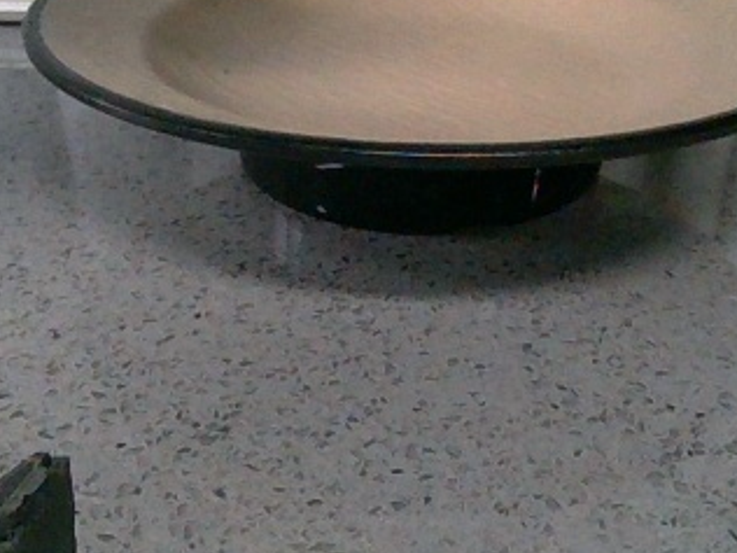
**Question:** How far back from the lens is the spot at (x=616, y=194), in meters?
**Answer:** around 0.274m

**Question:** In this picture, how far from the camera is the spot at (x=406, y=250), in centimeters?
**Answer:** around 24.5cm

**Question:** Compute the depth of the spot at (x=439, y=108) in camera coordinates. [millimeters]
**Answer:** around 286mm

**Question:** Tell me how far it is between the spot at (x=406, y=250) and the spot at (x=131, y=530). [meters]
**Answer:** around 0.112m

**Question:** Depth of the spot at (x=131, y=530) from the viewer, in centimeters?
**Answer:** around 15.9cm

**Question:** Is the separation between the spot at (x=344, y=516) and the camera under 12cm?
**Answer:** no

